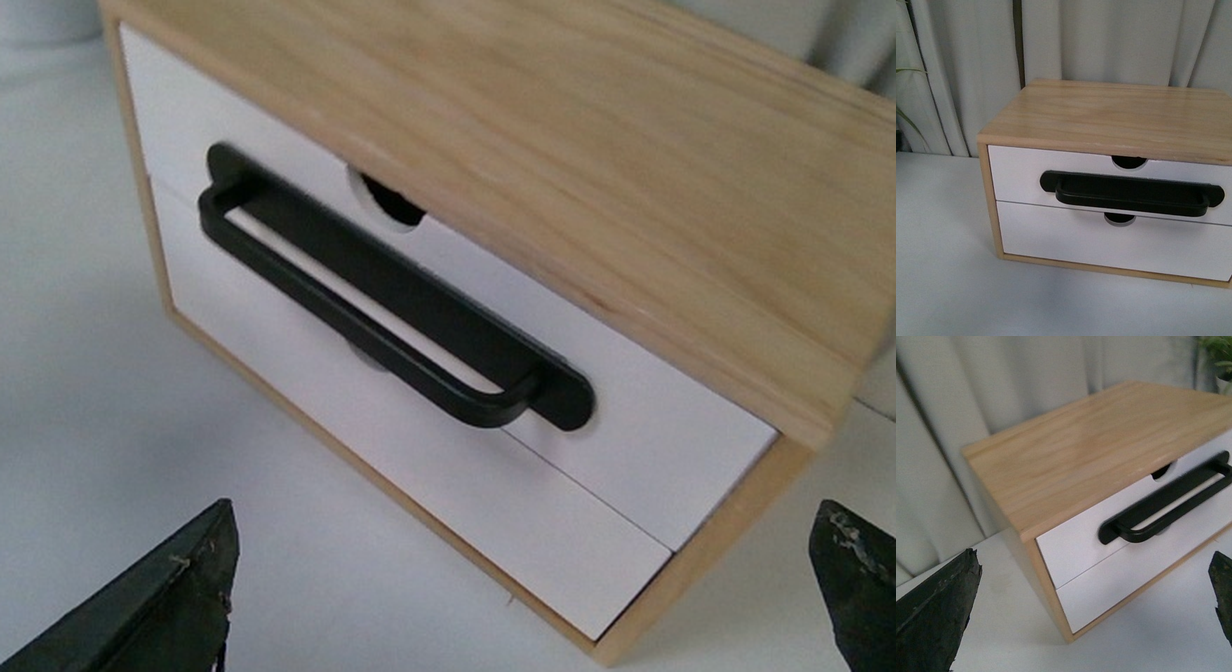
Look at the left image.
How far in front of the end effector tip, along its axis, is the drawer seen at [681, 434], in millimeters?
116 mm.
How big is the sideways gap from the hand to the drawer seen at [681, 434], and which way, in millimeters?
69 mm right.
